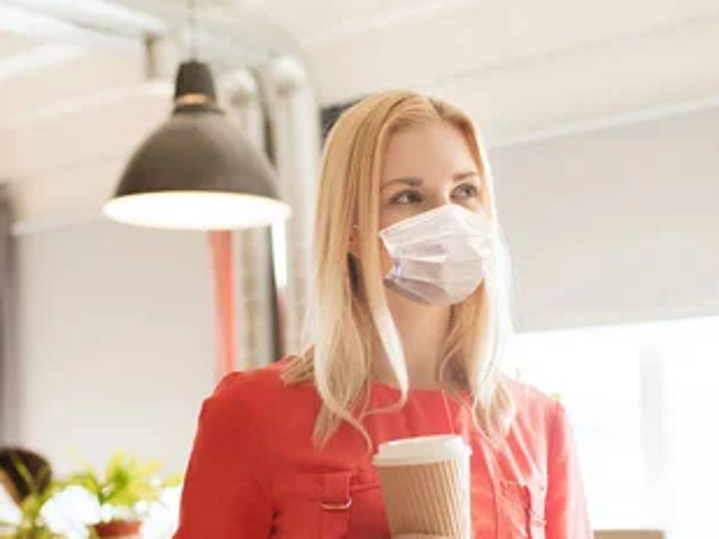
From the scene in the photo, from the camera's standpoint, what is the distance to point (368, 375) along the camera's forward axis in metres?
1.43

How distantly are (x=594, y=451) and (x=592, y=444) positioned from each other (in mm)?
35

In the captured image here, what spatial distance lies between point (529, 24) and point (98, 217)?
2988 mm

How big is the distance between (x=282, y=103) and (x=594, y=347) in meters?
1.88

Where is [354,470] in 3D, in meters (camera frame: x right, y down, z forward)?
(-0.01, 0.22, 1.36)

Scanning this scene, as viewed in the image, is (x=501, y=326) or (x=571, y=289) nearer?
(x=501, y=326)

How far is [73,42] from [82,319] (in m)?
2.46

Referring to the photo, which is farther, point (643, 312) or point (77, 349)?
point (77, 349)

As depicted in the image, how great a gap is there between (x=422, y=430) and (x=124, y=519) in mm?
2316

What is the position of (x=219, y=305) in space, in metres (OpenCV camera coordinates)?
(-0.72, 0.19, 6.47)

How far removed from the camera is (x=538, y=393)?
5.13ft

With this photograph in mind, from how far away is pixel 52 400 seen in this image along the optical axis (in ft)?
25.0

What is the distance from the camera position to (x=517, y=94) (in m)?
5.69

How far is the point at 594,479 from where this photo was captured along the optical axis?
560 cm

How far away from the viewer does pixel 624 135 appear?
5376 millimetres

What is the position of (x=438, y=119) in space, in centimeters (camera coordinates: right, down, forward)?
(9, -17, 144)

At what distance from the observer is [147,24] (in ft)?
17.9

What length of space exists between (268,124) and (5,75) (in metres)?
1.80

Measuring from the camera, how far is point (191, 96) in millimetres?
3942

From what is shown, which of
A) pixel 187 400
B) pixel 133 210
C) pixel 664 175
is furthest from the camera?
pixel 187 400

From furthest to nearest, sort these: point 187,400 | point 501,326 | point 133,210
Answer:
point 187,400
point 133,210
point 501,326

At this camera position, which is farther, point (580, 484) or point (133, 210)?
point (133, 210)

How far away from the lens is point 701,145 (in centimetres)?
519
